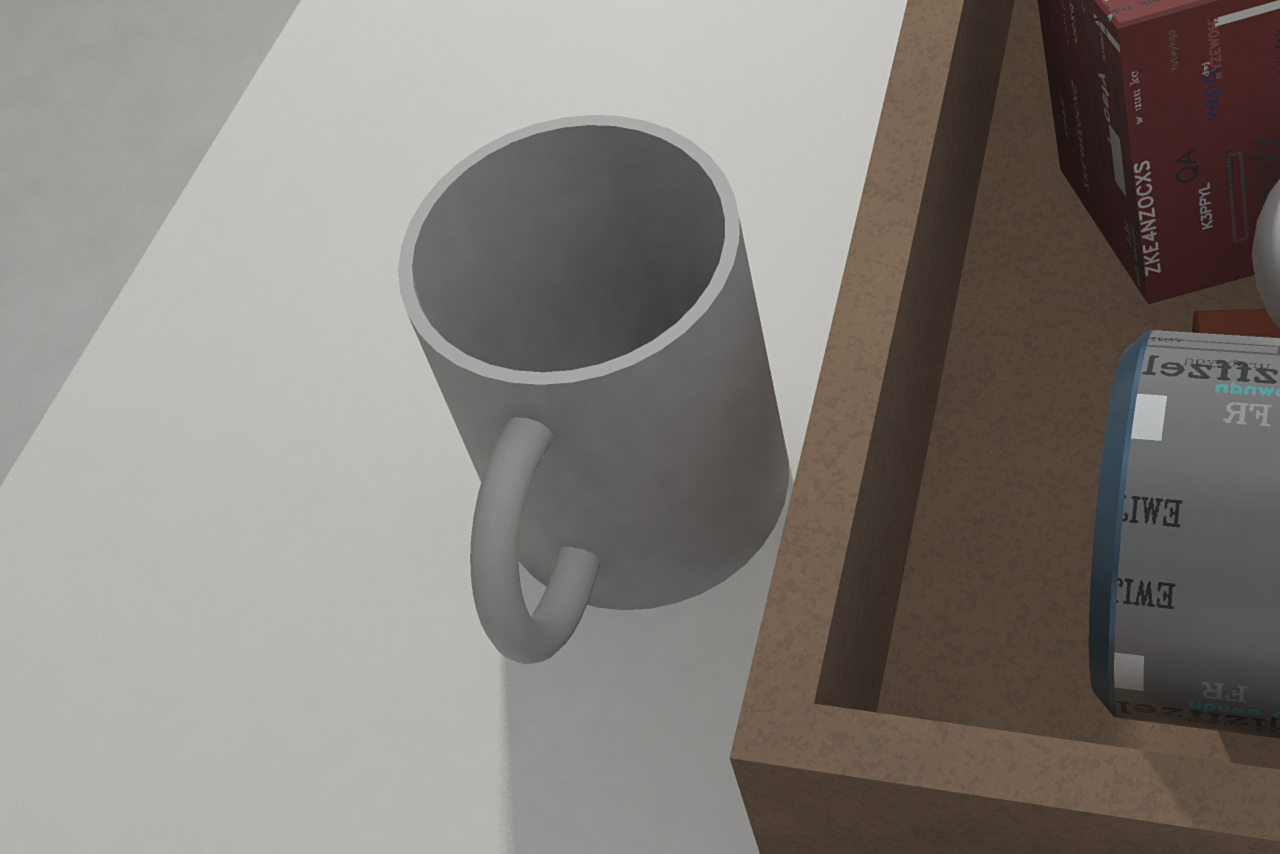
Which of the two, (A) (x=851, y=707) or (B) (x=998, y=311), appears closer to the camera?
(A) (x=851, y=707)

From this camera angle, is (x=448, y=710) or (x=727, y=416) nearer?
(x=727, y=416)

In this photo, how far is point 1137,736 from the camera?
41.9cm

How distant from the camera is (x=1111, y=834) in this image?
0.341m

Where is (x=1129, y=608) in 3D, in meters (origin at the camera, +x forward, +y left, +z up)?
(0.342, -0.085, -0.032)

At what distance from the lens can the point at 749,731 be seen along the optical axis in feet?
1.167

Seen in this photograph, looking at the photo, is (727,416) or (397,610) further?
(397,610)

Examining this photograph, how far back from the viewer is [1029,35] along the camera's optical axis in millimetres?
541

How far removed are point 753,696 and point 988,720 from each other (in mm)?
88

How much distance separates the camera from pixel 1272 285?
1.342 feet

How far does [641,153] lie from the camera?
0.430 m

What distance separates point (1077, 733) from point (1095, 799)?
8.6cm

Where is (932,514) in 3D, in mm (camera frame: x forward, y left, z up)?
(459, -68, -20)

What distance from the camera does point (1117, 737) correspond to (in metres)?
0.420

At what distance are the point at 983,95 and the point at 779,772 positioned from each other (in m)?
0.220

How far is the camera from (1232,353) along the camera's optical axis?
0.354 metres

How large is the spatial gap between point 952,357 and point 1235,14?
0.109 metres
